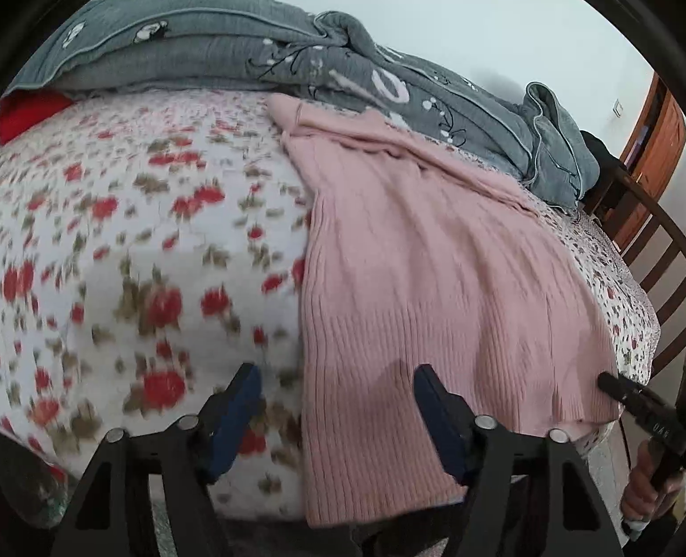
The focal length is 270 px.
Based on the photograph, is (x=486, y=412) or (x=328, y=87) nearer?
(x=486, y=412)

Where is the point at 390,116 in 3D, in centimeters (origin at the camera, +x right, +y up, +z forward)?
(10.1, 34.3, 49.7)

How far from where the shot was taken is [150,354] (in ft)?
0.319

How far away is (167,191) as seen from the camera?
0.134m

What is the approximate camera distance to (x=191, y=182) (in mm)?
146

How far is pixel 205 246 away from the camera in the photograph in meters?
0.122

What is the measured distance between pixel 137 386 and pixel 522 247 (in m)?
0.292

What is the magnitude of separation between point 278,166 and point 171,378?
0.517 feet

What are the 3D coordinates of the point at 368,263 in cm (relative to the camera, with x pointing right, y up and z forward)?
(1.3, 0.8, 14.3)

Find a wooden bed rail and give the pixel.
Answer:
(655, 275)

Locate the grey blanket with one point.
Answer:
(386, 87)

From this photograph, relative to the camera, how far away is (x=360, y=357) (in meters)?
0.117

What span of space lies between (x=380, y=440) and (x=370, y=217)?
0.124m

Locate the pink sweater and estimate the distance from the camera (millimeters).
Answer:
(431, 273), 152 millimeters

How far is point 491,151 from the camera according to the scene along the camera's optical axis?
0.577 m

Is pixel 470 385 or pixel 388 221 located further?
pixel 388 221

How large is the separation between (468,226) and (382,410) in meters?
0.156

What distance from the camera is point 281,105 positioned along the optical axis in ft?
0.899

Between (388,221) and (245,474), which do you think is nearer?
(245,474)

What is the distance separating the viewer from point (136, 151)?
15.7 cm
